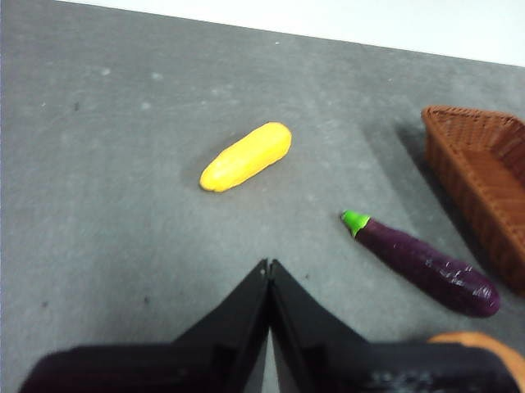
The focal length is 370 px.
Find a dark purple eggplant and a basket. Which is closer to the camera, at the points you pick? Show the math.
Dark purple eggplant: pixel (445, 277), depth ≈ 35.4 cm
Basket: pixel (474, 145), depth ≈ 55.5 cm
Depths: 35.4 < 55.5
Closer to the camera: dark purple eggplant
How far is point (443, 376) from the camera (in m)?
0.052
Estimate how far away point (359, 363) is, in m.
0.053
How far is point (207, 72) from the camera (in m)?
0.550
